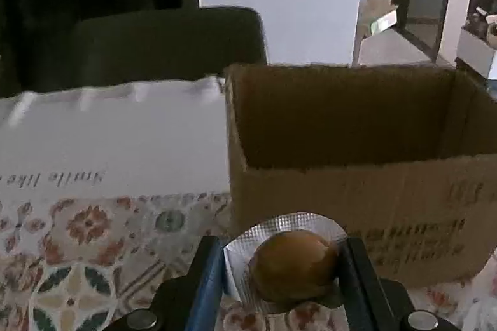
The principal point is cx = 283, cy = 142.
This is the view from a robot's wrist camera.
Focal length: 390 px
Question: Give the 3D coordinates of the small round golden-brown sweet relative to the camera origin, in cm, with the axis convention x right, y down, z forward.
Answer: (0.4, 3.3, 11.0)

